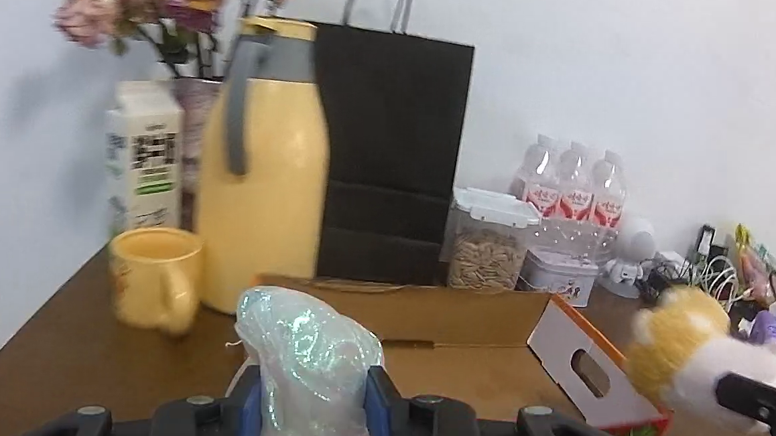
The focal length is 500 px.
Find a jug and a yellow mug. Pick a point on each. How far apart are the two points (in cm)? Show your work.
Jug: pixel (261, 187), depth ≈ 48.8 cm
Yellow mug: pixel (153, 262), depth ≈ 46.0 cm
Offset across the image ≈ 12.5 cm
Depth offset = 48.8 − 46.0 = 2.8 cm
Distance = √(offset across the image² + depth offset²) = √(12.5² + 2.8²) = 12.8 cm
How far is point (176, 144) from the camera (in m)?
0.58
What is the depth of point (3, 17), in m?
0.65
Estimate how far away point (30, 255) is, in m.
0.80
